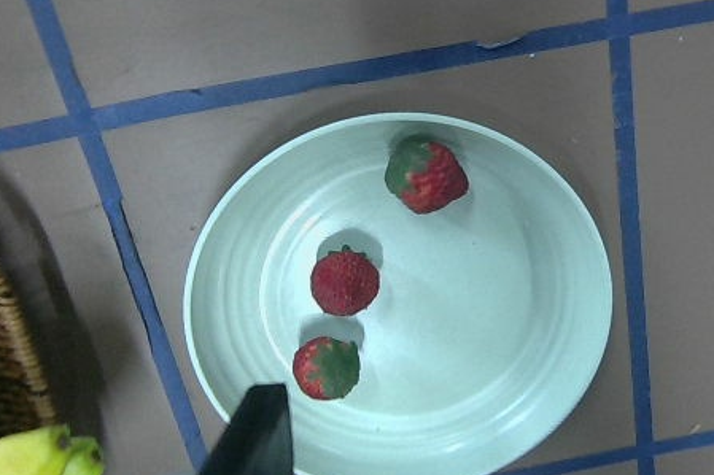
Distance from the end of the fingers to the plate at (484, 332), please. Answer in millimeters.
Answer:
215 millimeters
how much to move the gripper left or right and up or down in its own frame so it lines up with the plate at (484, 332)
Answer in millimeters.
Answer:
left: 4 millimeters, down: 64 millimeters
